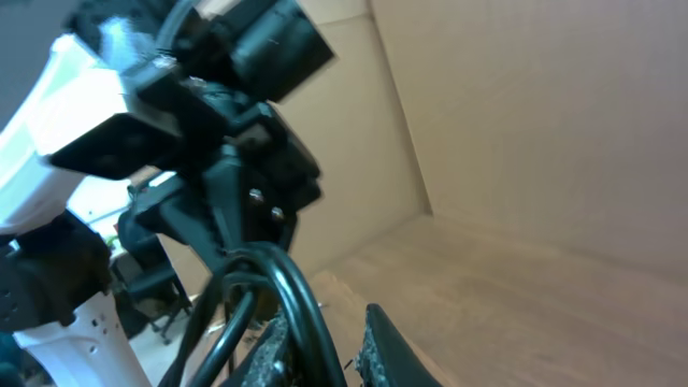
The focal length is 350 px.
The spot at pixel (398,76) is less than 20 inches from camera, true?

No

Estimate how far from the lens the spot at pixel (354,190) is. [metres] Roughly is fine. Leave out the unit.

1.13

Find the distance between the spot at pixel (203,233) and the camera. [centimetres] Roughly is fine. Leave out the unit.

17

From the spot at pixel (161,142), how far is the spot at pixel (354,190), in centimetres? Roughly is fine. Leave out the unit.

98

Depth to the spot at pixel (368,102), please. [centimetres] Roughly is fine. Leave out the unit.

110

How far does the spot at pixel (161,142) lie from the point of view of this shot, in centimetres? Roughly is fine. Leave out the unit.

16

